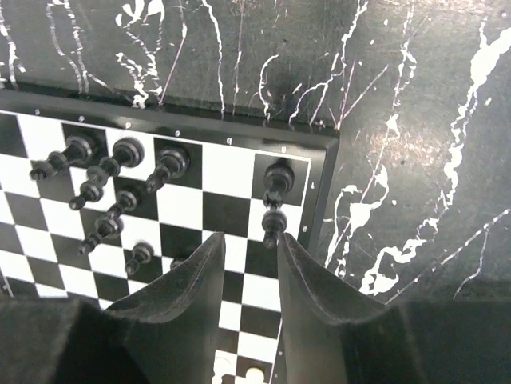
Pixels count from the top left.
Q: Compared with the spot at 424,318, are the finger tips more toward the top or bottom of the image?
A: The finger tips are nearer the top of the image than the spot at 424,318.
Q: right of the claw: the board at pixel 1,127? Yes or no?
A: no
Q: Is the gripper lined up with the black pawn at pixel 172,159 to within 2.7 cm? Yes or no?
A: no
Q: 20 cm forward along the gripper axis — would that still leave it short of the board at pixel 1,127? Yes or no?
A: no
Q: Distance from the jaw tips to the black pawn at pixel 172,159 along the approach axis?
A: That'd be 66 mm.
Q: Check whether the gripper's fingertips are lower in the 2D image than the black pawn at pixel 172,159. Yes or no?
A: Yes.
